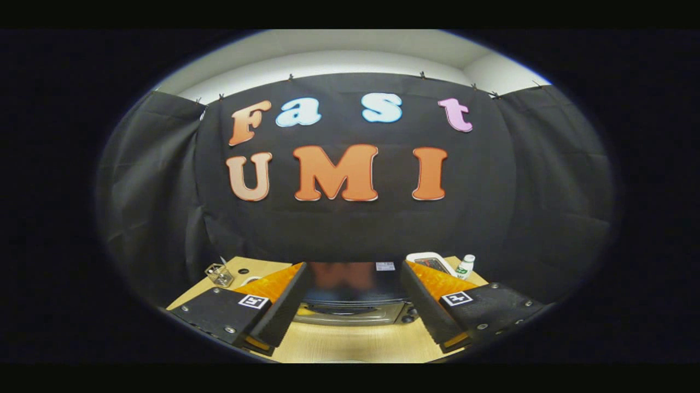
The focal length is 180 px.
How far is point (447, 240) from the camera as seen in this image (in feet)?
3.054

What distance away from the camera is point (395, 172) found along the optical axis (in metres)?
0.875

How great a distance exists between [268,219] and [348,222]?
1.507 ft

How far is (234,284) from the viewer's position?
1.942 feet

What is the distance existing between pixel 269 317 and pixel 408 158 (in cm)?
92.0

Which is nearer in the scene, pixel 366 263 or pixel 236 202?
pixel 366 263

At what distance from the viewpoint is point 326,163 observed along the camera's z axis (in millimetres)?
873

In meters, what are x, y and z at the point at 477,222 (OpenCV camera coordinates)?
(0.757, 0.131, 0.909)

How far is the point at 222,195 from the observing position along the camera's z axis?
92.3 cm

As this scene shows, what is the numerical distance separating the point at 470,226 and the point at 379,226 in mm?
566

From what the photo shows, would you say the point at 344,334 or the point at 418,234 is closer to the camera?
the point at 344,334

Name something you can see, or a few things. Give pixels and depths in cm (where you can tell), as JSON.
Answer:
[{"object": "small glass jar", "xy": [220, 275]}, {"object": "counter", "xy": [350, 344]}, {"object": "toaster oven", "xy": [353, 297], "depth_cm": 40.4}, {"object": "white bottle", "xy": [466, 266], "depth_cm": 56.0}]

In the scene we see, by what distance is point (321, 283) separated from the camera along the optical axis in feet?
1.547

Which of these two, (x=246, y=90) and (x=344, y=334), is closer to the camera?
(x=344, y=334)

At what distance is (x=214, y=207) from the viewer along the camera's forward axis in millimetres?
936

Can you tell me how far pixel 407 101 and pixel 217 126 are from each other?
3.998 feet

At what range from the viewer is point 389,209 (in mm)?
909

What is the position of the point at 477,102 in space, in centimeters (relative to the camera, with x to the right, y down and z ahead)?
(80.6, -76.4, 77.5)
